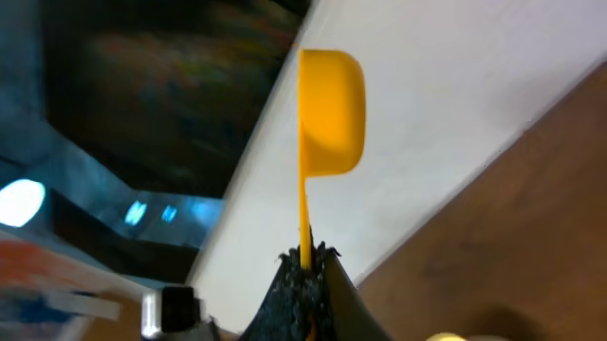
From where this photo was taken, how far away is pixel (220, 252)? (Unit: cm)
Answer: Pixel (220, 252) sits about 77.6 centimeters away.
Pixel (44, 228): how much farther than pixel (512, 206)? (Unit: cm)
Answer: Pixel (44, 228) is 47.7 centimeters farther back.
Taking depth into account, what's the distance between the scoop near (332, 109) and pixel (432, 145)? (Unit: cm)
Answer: Around 44.6 centimeters.
